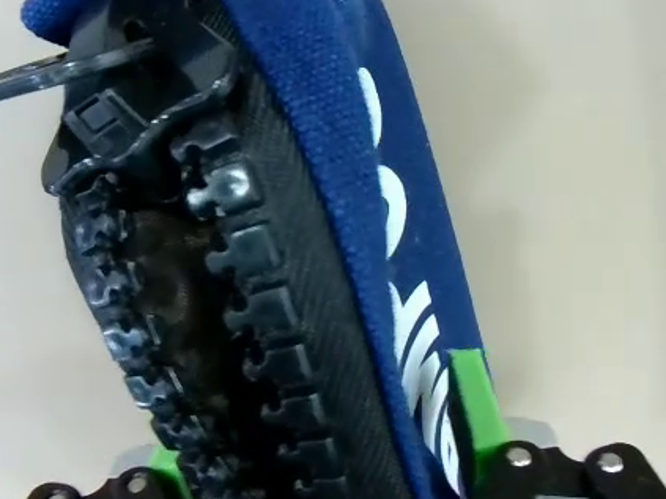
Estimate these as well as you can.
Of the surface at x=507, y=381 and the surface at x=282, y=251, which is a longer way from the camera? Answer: The surface at x=507, y=381.
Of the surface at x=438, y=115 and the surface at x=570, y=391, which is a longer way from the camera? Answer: The surface at x=570, y=391.
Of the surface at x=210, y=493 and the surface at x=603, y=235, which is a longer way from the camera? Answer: The surface at x=603, y=235.
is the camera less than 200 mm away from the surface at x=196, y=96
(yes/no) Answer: Yes.
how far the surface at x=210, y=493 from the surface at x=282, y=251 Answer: 48 mm.
